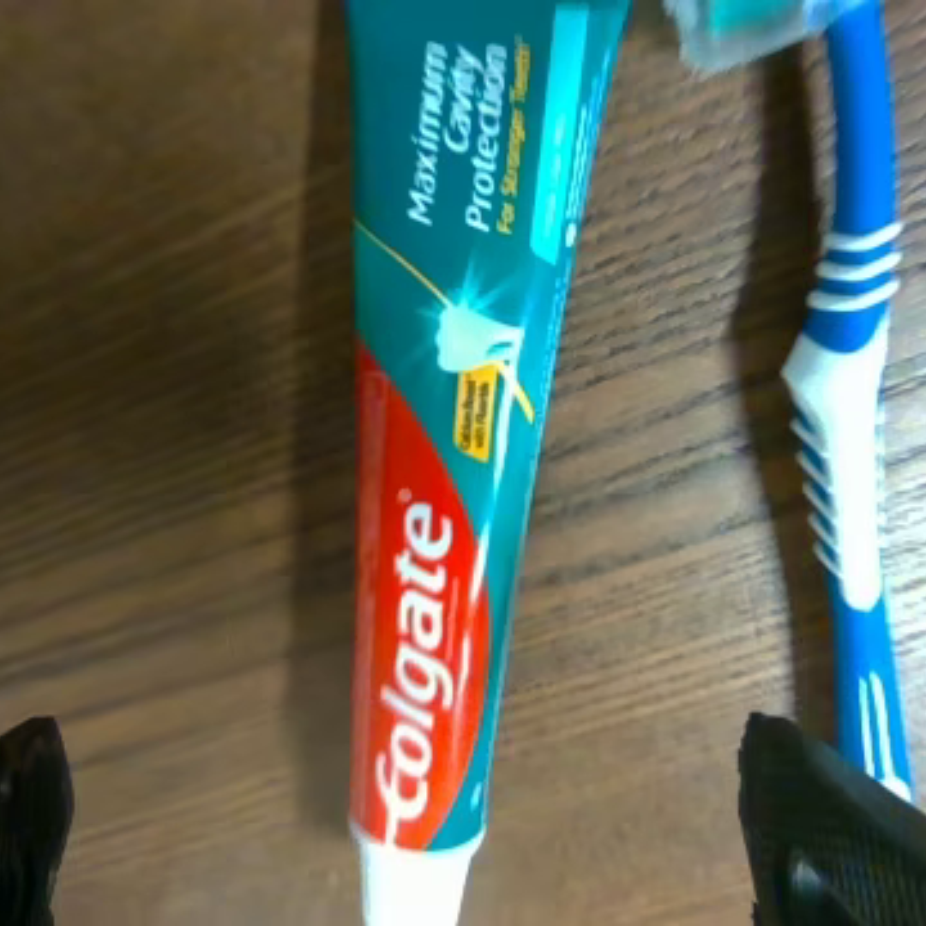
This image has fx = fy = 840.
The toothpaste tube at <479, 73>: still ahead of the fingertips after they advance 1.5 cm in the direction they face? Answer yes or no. yes
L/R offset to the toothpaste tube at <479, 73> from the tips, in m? right by 0.011 m
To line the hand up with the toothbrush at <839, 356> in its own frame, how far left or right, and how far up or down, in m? right by 0.057 m; up by 0.040 m
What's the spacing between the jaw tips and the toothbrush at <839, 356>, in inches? 3.0 in
